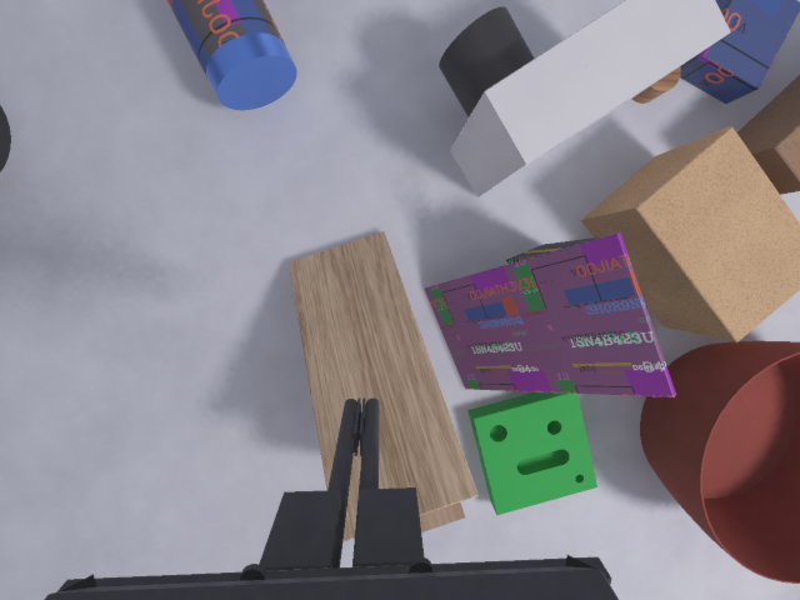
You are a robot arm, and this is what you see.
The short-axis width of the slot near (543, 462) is 1.4 cm.
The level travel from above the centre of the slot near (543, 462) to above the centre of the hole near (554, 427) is 3.1 cm.
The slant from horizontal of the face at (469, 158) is 90 degrees.
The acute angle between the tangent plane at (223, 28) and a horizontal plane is 3 degrees.
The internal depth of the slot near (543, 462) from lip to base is 1.2 cm.
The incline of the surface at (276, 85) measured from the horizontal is 90 degrees.
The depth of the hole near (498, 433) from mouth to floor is 1.0 cm.
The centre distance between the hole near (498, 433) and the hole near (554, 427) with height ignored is 4.7 cm.
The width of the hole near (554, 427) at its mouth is 1.2 cm.
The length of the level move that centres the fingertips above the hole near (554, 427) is 16.8 cm.
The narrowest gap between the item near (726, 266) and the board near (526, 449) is 9.6 cm.
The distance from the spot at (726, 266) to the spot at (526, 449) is 19.5 cm.
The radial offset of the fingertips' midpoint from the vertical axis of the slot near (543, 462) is 17.6 cm.
